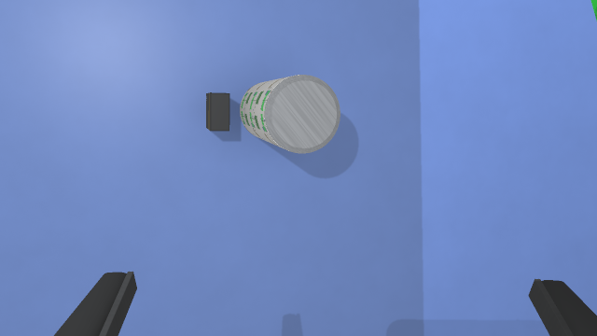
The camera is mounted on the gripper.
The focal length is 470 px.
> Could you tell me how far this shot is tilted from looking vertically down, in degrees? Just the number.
17
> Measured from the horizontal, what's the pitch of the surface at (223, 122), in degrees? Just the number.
0
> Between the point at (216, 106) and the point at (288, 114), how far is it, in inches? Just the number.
3.6
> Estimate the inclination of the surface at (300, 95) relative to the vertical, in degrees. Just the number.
90
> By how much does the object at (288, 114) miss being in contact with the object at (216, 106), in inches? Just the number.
0.6
